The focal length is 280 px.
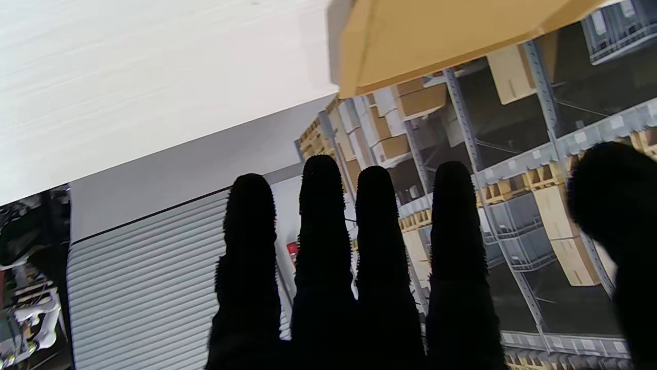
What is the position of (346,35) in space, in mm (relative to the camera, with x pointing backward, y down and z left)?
(-242, -128, -10)

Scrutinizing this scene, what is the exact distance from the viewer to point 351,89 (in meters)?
0.335

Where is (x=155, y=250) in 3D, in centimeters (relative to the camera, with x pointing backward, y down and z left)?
(-65.6, 15.7, 42.1)

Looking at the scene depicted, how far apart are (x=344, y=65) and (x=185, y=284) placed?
2.052 feet

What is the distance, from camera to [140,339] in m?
0.640

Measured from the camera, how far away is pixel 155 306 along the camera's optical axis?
25.47 inches

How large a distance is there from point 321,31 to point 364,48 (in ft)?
0.177

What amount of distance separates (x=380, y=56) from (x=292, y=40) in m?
0.111

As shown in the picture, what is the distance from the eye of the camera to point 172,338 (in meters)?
0.640

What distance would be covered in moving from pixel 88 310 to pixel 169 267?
8.41 inches

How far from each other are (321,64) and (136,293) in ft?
2.241

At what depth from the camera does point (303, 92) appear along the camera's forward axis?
36.1 centimetres

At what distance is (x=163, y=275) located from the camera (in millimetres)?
652

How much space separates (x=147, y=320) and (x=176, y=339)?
82mm

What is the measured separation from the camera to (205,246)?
0.655 meters

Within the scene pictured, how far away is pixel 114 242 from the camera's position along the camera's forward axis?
65.6 cm

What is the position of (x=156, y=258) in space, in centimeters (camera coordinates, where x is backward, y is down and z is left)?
(-65.4, 17.6, 41.8)

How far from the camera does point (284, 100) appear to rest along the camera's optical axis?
1.202ft
